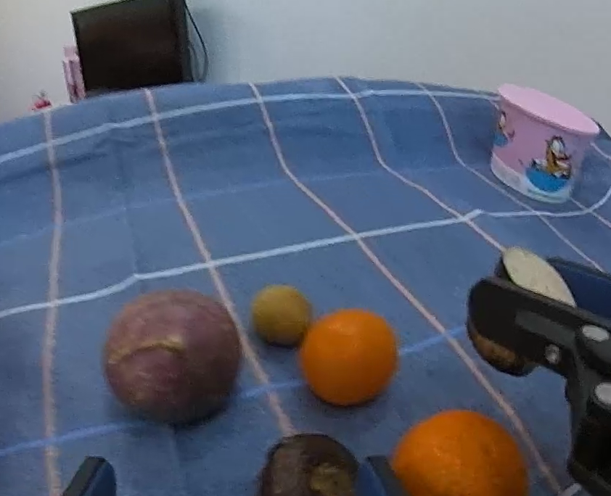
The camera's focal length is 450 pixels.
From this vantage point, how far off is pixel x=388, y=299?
~22.0 cm
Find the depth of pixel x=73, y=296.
~20.9 cm
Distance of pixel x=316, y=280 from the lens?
~23.0 cm
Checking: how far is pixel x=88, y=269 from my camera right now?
~23.0 cm
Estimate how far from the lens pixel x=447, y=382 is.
~17.4 cm
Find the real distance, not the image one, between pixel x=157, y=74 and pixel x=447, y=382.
~165.3 cm
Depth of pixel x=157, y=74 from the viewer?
~153.5 cm
